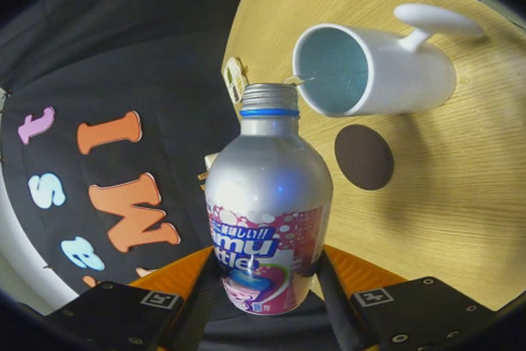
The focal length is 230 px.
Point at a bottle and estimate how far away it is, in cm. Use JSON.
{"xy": [268, 185], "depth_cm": 9.3}
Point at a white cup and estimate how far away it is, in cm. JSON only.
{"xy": [374, 71], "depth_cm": 8.2}
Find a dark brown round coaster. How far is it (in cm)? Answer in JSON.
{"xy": [364, 157], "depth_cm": 20.4}
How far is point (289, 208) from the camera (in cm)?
9.4
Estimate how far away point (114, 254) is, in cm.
62.0
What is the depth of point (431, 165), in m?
0.137
